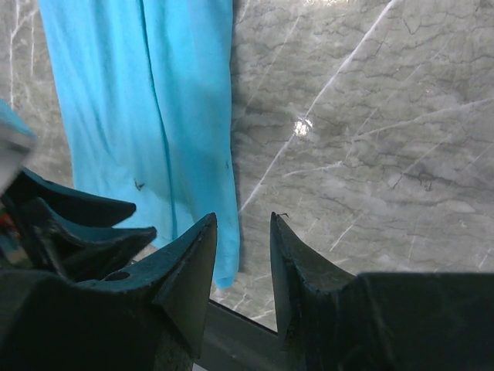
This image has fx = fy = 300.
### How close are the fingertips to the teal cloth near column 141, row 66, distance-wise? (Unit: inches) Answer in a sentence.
It measures 6.5 inches.

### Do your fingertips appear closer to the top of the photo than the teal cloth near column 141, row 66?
No.

